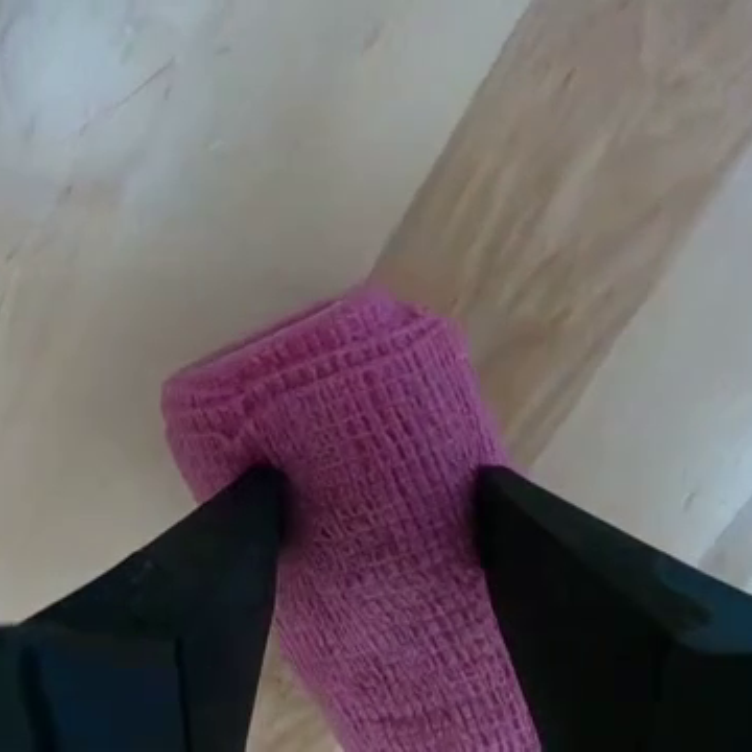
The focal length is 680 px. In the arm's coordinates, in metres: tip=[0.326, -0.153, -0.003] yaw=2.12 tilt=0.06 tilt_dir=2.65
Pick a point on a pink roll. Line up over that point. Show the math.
Pink roll: pixel (339, 397)
Where the gripper would land: (381, 500)
Offset right in the image ≈ -0.007 m
Offset up in the image ≈ 0.019 m
Image right, in the arm's axes = (cos(yaw), sin(yaw)) = (cos(2.12), sin(2.12)) = (-0.522, 0.853)
Image up, in the arm's axes = (-sin(yaw), cos(yaw)) = (-0.853, -0.522)
Move = offset right × image right + offset up × image up = -0.007 × (-0.522, 0.853) + 0.019 × (-0.853, -0.522) = (-0.013, -0.016) m
New position = tip + move = (0.326, -0.153) + (-0.013, -0.016) = (0.313, -0.169) m
Distance to move = √((-0.013)² + (-0.016)²) = 0.021 m
Already lined up (within 0.02 m)? 0.021 ≥ 0.02, so no
